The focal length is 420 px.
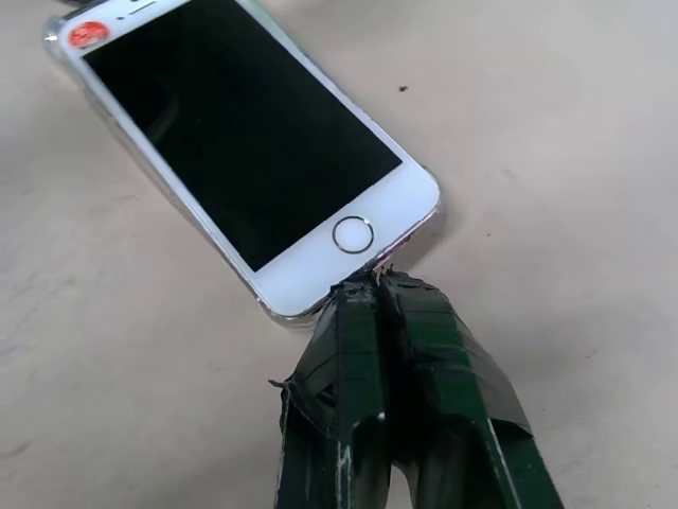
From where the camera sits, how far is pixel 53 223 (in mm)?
115

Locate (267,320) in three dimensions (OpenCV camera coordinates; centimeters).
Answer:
(-1.7, 1.7, 10.7)

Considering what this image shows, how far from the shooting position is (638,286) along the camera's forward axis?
11.7 cm

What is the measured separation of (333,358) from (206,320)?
55 mm

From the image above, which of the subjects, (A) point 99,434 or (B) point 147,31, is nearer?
(A) point 99,434

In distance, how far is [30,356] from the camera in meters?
0.104

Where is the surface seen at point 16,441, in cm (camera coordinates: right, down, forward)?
(-7.4, 4.4, 9.7)

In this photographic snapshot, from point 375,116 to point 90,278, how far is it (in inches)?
3.68

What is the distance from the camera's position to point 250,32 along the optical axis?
13.1cm

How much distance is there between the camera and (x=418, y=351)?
63mm

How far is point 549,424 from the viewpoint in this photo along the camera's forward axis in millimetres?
101

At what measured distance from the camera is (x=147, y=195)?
0.117m

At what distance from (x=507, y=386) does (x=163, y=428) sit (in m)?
0.079

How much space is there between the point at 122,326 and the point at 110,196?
37mm

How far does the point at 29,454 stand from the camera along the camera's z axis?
9.6 centimetres

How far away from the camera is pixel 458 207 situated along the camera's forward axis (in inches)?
4.76

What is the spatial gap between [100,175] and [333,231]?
0.070m

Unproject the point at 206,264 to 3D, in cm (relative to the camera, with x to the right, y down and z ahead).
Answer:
(-3.4, 0.3, 11.1)

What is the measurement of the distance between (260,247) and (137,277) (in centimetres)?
3.5
